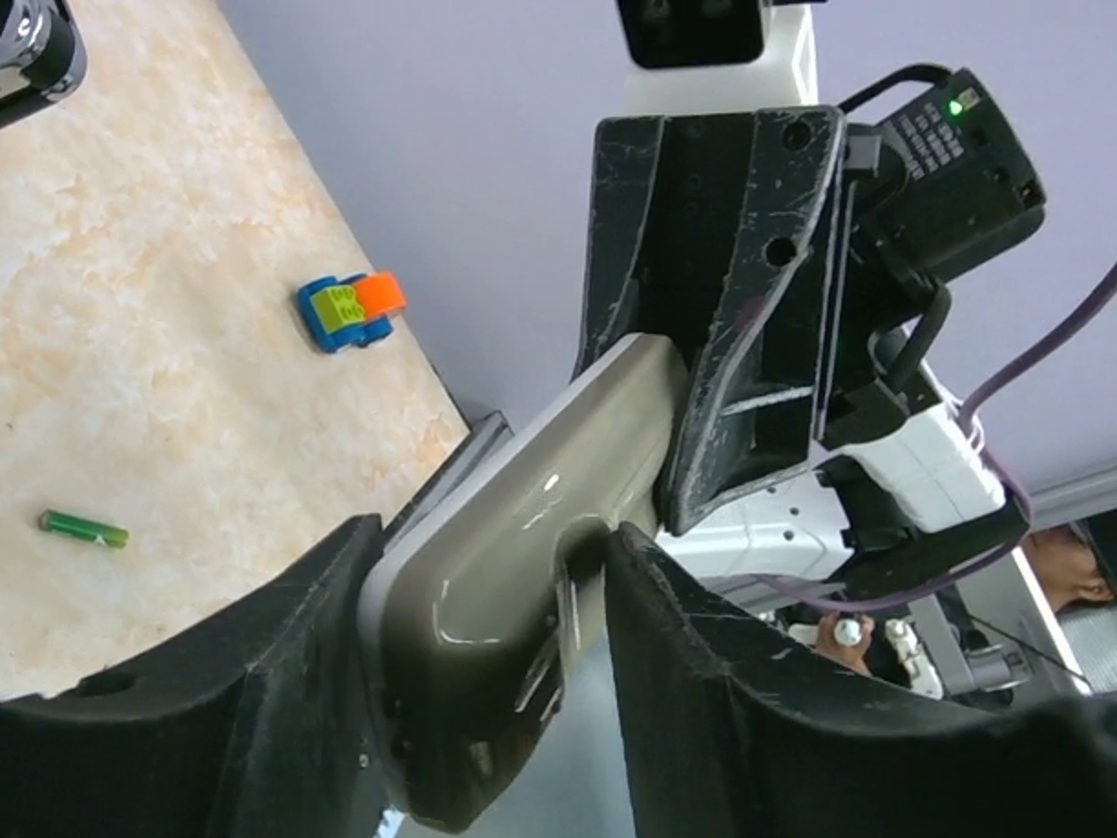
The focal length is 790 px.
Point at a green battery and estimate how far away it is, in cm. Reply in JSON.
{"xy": [62, 524], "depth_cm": 38.6}
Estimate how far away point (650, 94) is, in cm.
24.2
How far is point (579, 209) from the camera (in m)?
0.750
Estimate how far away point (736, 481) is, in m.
0.213
